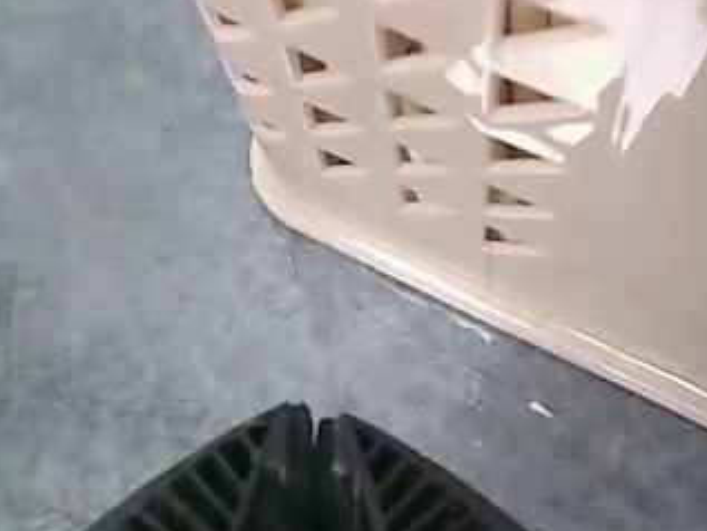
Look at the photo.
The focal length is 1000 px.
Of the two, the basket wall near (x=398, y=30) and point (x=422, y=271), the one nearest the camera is the basket wall near (x=398, y=30).
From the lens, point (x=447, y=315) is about 20 centimeters away.
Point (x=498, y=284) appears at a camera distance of 18 centimeters.
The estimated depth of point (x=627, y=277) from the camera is 15 centimeters.
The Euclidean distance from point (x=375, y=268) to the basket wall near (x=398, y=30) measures 9 centimeters.
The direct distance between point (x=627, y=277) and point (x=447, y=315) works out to 5 centimeters.
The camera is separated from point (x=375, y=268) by 20 centimeters.
